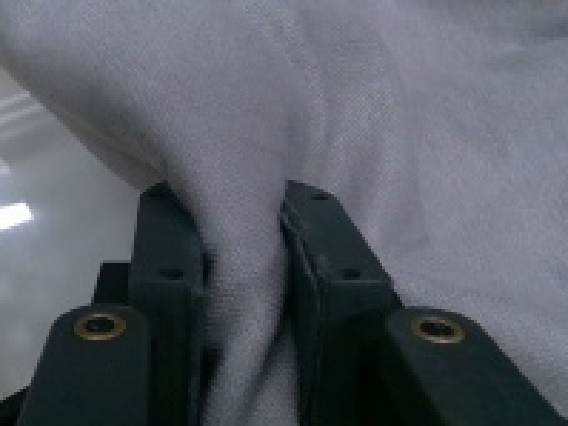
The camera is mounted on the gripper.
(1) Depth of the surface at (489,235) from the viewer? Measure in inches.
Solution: The camera is 5.9 inches from the surface at (489,235).
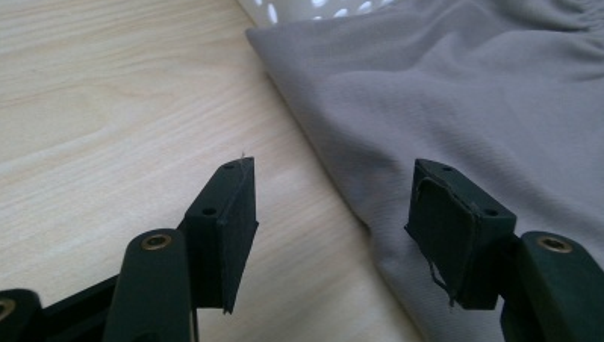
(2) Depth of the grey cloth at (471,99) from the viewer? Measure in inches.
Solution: The camera is 4.9 inches from the grey cloth at (471,99).
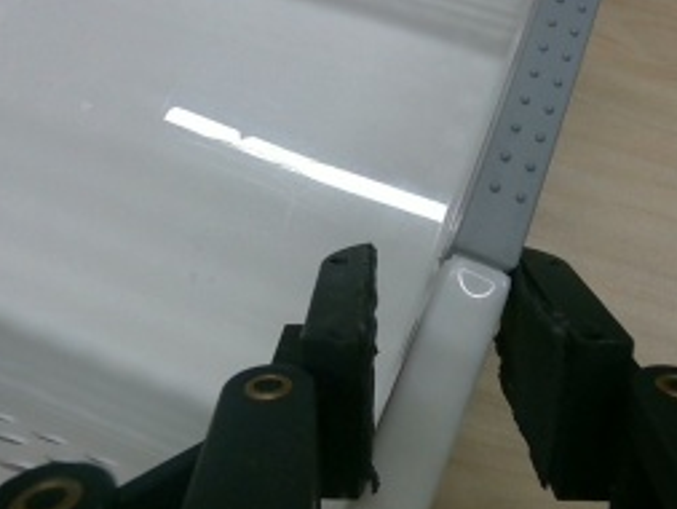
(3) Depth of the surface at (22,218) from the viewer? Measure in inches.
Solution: The camera is 7.8 inches from the surface at (22,218).
